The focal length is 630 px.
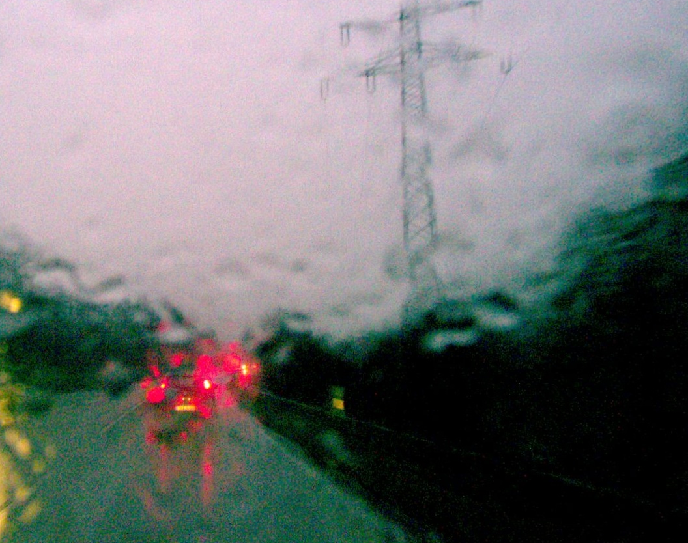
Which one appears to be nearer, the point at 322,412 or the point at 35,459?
the point at 35,459

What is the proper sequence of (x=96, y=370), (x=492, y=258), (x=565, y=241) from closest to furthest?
1. (x=565, y=241)
2. (x=492, y=258)
3. (x=96, y=370)

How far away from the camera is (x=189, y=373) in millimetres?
15270

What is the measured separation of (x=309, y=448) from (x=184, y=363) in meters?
4.89

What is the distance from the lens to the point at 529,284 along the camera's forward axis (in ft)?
42.0

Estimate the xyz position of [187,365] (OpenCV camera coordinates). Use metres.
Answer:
(-3.86, 2.28, 15.04)

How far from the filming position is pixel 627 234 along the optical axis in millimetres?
10717

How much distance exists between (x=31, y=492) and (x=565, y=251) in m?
9.69

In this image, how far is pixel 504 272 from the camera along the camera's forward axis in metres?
13.5

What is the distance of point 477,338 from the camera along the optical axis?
1505 cm

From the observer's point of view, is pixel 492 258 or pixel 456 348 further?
pixel 456 348

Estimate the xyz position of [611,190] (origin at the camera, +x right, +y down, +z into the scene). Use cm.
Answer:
(389, -111, 1174)

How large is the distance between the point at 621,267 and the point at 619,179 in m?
1.25

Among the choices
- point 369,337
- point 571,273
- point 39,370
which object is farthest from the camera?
point 39,370

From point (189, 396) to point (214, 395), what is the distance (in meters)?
0.62

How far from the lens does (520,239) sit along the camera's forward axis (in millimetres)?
13365

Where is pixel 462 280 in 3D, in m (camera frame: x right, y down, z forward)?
(2.49, 0.33, 16.13)

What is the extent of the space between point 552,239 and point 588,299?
1878 millimetres

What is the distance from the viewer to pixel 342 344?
27.9 meters

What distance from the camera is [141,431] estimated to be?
14.2 m

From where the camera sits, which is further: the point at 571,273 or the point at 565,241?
the point at 565,241

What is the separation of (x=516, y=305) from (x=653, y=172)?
330 centimetres

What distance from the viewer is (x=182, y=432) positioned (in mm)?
14655
